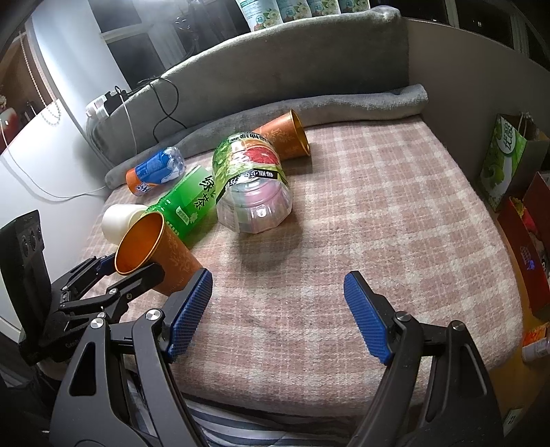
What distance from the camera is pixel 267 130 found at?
27.4 centimetres

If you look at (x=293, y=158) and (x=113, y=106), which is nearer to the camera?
(x=293, y=158)

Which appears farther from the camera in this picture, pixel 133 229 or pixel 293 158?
pixel 293 158

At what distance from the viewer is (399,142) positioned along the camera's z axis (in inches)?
10.49

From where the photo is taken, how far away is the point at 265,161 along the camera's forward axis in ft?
0.680

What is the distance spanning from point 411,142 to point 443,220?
0.148 meters

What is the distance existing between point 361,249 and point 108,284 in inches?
15.42

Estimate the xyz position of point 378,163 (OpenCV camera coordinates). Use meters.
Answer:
(0.137, -0.072, 0.254)

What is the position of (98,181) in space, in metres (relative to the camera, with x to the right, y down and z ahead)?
(-0.600, -0.123, 0.519)

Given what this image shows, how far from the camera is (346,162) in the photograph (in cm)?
27.3

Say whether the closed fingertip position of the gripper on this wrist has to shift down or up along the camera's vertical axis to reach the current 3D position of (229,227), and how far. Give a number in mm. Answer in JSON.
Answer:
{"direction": "up", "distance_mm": 25}

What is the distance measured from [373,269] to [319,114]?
0.275m

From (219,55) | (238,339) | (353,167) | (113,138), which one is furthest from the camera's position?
(113,138)

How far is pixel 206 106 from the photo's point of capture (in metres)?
0.389

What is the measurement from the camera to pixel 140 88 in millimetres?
364

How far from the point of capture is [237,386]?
14.0 cm

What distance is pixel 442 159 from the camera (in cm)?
21.8

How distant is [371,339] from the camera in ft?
0.240

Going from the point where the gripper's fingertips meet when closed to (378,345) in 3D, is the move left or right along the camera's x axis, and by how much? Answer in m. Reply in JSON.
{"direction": "right", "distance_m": 0.039}

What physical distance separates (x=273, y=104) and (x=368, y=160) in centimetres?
20.8

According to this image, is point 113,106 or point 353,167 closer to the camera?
point 353,167

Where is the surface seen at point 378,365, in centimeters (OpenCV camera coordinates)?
(8.0, 11.5, 12.1)

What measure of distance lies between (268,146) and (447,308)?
0.247 meters

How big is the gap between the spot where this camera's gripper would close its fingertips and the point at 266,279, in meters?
0.078

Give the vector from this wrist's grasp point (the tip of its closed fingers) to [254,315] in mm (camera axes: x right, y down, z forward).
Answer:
(-21, 54, 51)

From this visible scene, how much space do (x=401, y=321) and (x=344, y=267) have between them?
0.118m

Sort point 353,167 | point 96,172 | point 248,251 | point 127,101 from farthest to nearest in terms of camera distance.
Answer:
point 96,172
point 127,101
point 353,167
point 248,251
